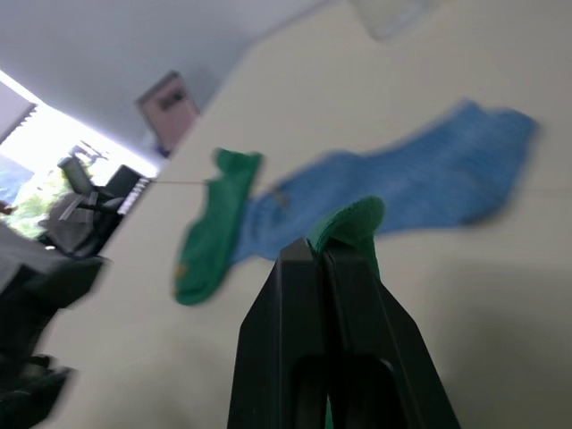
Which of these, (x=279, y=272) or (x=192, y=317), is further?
(x=192, y=317)

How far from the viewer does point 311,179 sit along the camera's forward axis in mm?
298

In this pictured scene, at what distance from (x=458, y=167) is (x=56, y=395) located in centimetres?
24.6

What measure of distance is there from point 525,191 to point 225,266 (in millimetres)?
240

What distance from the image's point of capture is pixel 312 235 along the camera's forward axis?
0.090 metres

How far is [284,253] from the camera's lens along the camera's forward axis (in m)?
0.078

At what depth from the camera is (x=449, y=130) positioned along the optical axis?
23.0 cm

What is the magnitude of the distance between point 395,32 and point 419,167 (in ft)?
0.715

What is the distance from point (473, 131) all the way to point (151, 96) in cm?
102.5

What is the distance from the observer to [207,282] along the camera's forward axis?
32.4cm

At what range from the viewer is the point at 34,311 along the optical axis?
0.222m

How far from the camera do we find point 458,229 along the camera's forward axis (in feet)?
0.629

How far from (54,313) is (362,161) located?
0.802 ft

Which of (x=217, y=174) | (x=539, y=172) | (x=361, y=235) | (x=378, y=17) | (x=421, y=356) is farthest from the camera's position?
(x=217, y=174)

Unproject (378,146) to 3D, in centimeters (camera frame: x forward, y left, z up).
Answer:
(28.0, -7.4, 5.4)

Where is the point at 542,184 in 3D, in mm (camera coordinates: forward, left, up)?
(175, -130, 15)

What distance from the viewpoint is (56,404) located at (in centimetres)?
16.8

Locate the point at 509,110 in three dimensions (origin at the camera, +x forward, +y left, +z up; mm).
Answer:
(207, -134, 62)

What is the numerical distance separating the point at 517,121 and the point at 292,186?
6.78 inches

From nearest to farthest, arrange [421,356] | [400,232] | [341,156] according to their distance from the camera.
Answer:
[421,356]
[400,232]
[341,156]

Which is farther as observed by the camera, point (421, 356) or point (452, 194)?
point (452, 194)

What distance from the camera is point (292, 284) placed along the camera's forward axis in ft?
0.221

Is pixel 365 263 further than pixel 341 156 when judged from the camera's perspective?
No
